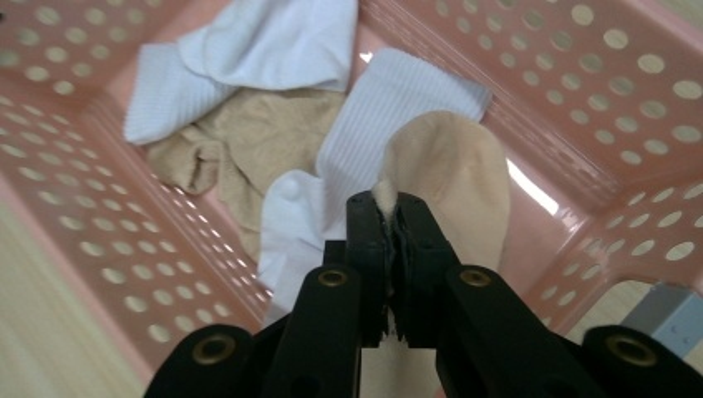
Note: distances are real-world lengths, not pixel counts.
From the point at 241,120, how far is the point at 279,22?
61 millimetres

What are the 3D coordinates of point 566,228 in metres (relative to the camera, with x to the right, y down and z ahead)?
(0.113, 0.015, 0.188)

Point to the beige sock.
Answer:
(451, 176)

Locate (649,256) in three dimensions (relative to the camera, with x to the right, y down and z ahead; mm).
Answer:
(109, 20, 130)

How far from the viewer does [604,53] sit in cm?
14.0

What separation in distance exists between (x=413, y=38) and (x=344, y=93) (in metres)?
0.053

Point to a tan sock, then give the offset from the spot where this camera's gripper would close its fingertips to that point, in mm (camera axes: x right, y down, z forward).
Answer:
[251,145], offset (-62, -38, 81)

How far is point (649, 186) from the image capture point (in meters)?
0.164

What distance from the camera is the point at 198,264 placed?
19.9cm

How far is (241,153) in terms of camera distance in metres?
0.192

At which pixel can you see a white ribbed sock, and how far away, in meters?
(365, 140), 0.189 meters

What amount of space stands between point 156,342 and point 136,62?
18.4 cm

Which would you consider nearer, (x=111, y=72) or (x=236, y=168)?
(x=236, y=168)

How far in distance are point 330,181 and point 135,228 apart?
0.103 m

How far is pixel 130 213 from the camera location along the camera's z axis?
188 millimetres

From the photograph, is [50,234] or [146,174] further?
[146,174]

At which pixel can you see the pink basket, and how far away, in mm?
(73,218), 150 mm

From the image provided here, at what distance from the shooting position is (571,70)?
15.8 cm

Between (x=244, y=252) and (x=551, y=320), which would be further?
(x=244, y=252)

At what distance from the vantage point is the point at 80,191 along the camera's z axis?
169mm

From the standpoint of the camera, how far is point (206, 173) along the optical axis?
0.678 feet
